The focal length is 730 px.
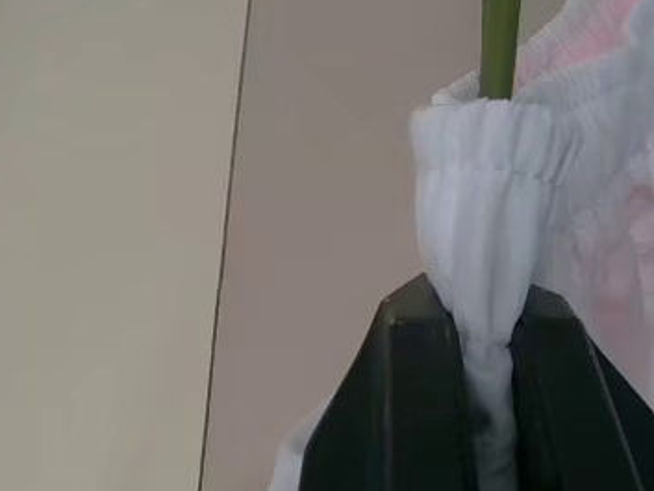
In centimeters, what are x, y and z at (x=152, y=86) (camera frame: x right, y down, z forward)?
(-8.6, -7.9, 37.5)

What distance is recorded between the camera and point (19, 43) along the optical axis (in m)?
0.44

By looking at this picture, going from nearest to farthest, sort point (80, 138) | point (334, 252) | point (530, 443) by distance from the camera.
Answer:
point (530, 443)
point (334, 252)
point (80, 138)

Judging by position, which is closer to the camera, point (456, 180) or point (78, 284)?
point (456, 180)

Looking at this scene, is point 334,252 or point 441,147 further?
point 334,252

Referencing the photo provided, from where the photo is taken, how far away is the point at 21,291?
359 mm

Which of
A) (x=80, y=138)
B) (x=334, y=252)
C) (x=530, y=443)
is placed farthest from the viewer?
(x=80, y=138)

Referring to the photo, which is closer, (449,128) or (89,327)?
(449,128)

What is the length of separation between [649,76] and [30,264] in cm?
31.6

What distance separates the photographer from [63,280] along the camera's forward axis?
1.144 ft

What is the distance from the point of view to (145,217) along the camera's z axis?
342 millimetres

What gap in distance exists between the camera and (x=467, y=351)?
0.239ft

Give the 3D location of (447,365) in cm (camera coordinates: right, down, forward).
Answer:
(1.1, 1.1, 6.7)

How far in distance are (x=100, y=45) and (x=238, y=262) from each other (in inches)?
6.90

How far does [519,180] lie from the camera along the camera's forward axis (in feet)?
0.24

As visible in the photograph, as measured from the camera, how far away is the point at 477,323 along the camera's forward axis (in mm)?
73

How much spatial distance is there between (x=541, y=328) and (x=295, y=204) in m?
0.24

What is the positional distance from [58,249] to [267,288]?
0.408 feet

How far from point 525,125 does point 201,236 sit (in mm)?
260

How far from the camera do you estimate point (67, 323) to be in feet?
1.11

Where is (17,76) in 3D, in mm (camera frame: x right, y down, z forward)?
(-173, -95, 429)

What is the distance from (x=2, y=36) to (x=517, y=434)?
458 mm

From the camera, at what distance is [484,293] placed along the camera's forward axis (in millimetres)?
73
